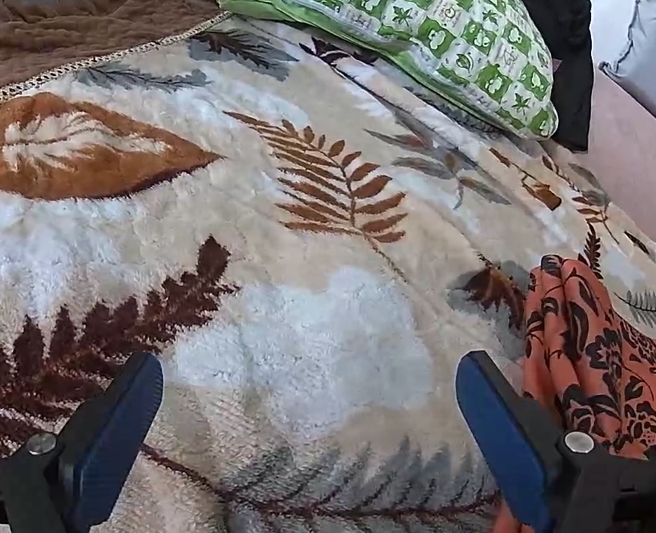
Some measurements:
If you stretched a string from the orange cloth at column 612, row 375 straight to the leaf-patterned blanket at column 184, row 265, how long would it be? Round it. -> 25 cm
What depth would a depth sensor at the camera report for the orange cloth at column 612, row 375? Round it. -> 21 cm
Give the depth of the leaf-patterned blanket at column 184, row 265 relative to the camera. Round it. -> 20 cm
